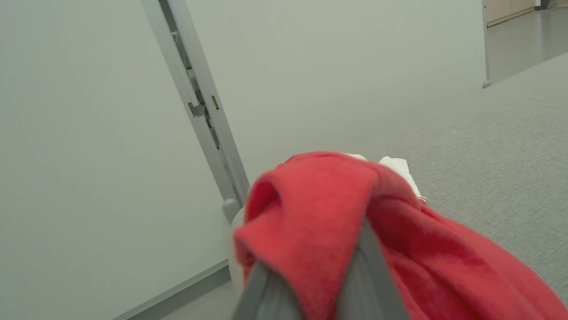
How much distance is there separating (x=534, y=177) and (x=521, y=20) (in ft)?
11.71

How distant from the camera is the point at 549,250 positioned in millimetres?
301

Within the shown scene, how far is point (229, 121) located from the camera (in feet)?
2.75

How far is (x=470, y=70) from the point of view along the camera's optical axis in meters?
1.10

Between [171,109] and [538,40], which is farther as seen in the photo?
[538,40]

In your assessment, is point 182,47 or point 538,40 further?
point 538,40

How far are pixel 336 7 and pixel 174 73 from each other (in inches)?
17.58

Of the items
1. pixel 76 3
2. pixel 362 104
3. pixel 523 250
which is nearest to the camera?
pixel 523 250

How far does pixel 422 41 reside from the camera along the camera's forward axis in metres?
0.99

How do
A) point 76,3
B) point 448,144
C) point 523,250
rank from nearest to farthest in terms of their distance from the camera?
point 523,250 < point 448,144 < point 76,3

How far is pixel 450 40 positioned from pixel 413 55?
6.43 inches

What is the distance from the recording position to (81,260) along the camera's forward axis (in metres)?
0.79

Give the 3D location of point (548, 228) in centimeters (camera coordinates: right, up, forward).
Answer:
(26.7, -7.0, 32.2)

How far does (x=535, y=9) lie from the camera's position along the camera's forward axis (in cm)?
312.0

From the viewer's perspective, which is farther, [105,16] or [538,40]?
[538,40]

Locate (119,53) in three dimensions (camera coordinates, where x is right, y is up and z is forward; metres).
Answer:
(-0.346, 0.224, 0.716)

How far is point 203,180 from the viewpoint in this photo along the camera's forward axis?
0.85m

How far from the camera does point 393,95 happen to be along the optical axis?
100.5cm

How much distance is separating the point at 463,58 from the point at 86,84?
3.589 ft

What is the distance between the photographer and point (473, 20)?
105.0 centimetres

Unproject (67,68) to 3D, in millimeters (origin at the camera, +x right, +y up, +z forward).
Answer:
(-434, 183, 688)

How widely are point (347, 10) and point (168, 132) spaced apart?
559mm

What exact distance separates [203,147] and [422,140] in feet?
1.67
